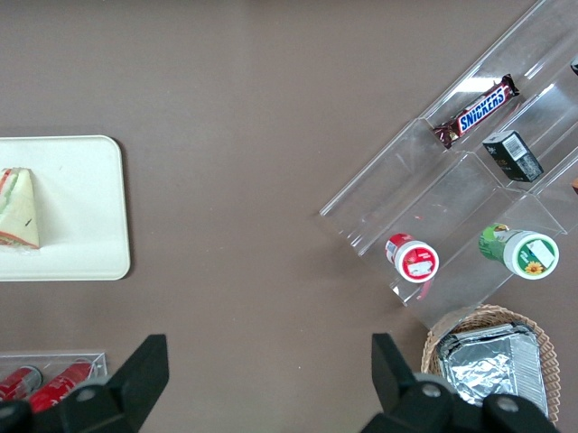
What distance separates the spot at [148, 187] from the camera?

61.0 cm.

Estimate how far from the lens the spot at [293, 209] is.

60.8 cm.

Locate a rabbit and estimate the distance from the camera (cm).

Not in this picture.

Point to any tray, then give the depth in cm.

[81, 207], 62.0 cm

